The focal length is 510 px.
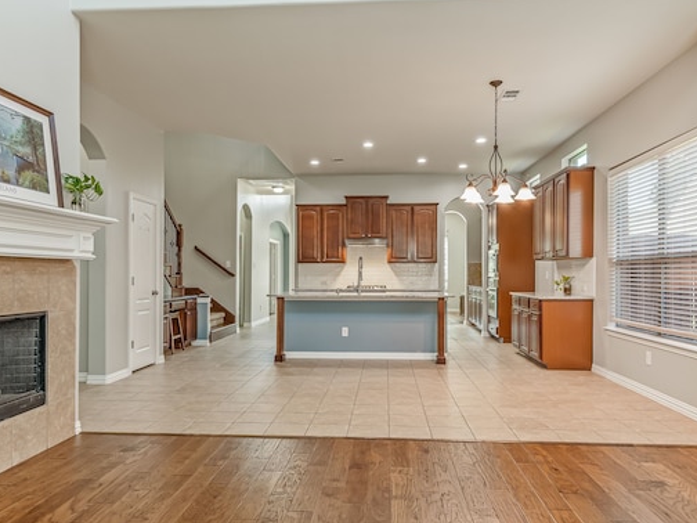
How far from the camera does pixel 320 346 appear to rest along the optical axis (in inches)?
265

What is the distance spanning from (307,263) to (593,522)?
735cm

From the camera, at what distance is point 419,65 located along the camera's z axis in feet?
14.3

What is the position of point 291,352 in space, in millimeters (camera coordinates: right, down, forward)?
(-753, 1191, 6720)

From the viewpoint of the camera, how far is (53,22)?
11.2ft

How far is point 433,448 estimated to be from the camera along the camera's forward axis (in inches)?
129

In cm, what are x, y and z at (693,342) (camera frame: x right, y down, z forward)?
(281, 66, 416)

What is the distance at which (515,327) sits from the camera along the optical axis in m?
7.35

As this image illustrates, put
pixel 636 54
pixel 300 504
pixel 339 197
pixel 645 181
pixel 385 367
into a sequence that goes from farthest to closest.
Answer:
pixel 339 197, pixel 385 367, pixel 645 181, pixel 636 54, pixel 300 504

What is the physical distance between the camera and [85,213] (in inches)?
131

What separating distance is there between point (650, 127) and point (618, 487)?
3449 mm

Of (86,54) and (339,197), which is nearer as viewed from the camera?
(86,54)

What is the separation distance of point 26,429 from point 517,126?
18.8ft

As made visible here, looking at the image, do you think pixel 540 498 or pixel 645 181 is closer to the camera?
pixel 540 498

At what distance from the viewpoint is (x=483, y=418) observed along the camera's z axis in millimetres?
3985

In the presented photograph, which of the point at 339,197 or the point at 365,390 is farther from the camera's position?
the point at 339,197

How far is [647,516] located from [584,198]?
14.0ft

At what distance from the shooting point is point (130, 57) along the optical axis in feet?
13.9

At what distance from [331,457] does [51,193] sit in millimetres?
2430

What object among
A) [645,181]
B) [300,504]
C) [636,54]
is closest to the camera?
[300,504]

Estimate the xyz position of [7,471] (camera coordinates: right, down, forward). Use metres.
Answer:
(-1.93, 1.18, 2.88)

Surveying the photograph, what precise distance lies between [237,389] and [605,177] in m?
4.53

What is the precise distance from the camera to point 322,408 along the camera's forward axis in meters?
4.25
